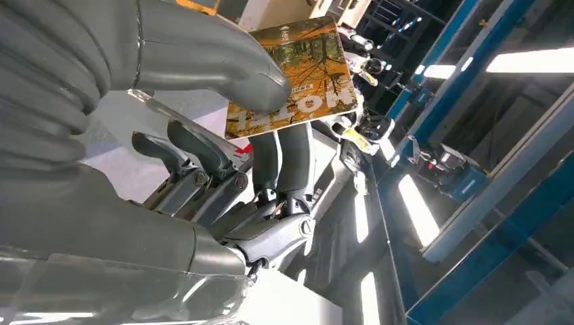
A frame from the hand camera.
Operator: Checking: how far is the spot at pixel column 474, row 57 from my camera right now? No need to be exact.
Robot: 3.9 m.
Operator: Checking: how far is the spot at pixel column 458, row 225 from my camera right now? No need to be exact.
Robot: 2.3 m.
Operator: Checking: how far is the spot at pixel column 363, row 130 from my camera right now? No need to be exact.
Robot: 2.2 m.
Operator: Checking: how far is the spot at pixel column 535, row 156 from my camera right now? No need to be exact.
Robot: 2.0 m.
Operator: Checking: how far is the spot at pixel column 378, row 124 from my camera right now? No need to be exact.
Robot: 2.3 m.
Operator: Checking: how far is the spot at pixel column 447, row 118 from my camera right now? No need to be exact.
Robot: 4.2 m.
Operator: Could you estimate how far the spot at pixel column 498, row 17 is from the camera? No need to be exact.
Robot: 3.7 m.
